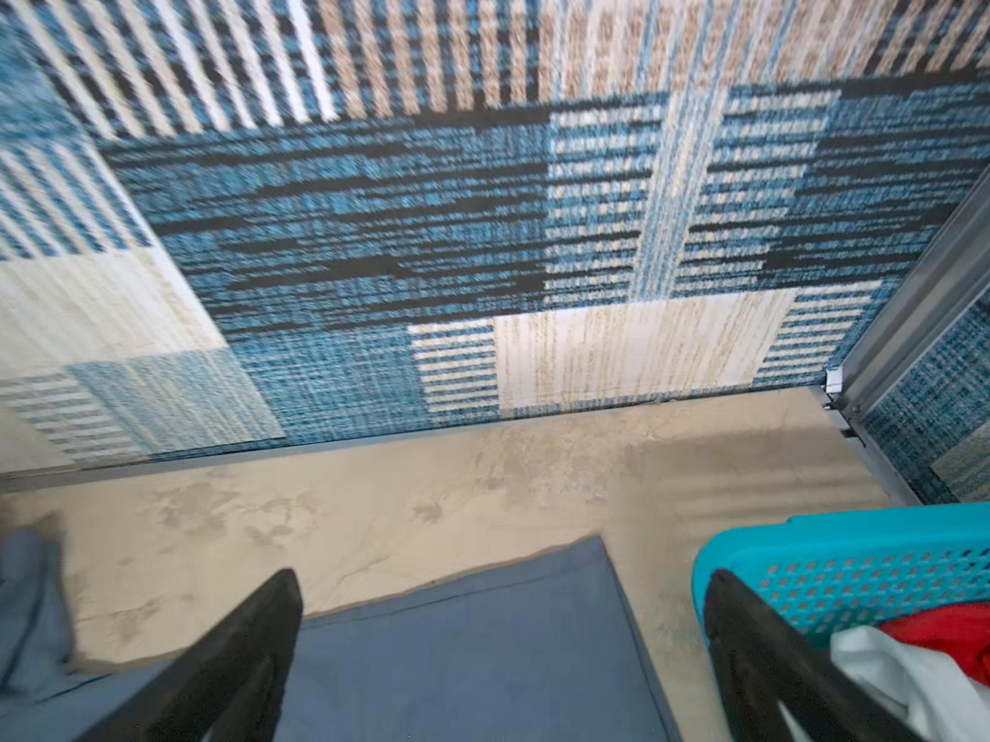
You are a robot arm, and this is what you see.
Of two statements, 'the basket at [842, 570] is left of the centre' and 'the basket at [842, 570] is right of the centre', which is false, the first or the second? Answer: The first.
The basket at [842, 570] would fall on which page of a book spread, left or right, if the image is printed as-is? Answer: Right.
